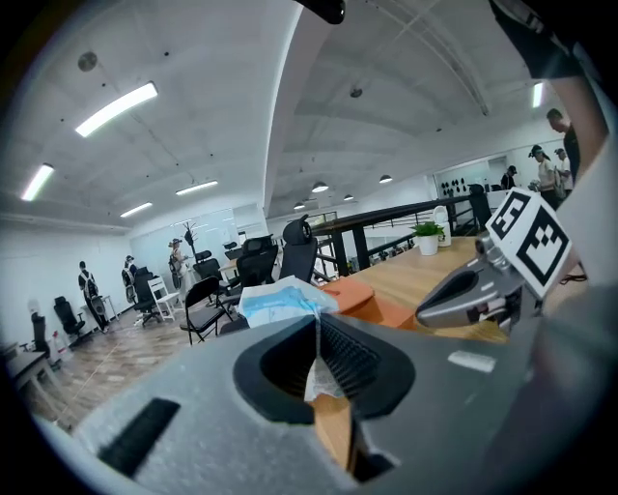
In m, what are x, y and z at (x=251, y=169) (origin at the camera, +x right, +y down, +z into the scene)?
(-2.201, -2.684, 4.619)

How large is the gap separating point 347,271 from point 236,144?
14.406 ft

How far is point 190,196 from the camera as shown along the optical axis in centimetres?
412.7

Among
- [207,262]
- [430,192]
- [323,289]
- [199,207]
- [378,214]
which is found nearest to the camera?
[323,289]

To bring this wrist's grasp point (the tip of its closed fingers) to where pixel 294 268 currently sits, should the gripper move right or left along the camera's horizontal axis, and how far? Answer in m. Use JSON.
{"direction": "left", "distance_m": 0.132}

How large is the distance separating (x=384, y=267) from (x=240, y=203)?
17.397ft

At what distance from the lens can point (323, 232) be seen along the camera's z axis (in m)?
0.913

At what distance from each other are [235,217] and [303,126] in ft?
11.992

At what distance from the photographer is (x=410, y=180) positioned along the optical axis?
5.628 meters

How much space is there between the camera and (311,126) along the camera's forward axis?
3.238 m

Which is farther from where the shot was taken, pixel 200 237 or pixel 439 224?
pixel 200 237

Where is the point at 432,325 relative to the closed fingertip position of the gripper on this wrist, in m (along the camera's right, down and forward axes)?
(0.142, 0.048, 0.031)

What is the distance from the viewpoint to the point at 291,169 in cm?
518.3

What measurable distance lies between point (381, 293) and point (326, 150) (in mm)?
5340

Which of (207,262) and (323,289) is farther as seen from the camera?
(207,262)

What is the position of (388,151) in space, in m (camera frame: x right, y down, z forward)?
(3.172, -3.968, 5.140)

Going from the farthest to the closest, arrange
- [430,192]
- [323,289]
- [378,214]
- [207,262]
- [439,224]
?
[430,192] > [207,262] > [378,214] > [439,224] > [323,289]

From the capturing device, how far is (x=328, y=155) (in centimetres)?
480.2

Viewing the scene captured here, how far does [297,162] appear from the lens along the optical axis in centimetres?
484.3

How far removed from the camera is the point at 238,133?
9.426 feet

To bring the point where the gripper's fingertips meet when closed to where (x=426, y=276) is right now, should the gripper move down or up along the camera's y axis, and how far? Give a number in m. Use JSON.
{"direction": "down", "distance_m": 0.057}

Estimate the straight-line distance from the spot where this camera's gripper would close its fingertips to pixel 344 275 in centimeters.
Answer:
75.4

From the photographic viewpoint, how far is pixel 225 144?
10.056ft

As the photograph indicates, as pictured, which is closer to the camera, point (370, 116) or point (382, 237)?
point (370, 116)

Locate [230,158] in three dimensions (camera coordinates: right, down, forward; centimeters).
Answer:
(-252.0, -264.0, 368.3)

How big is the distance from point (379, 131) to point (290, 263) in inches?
206.97

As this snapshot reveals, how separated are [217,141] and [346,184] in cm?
540.0
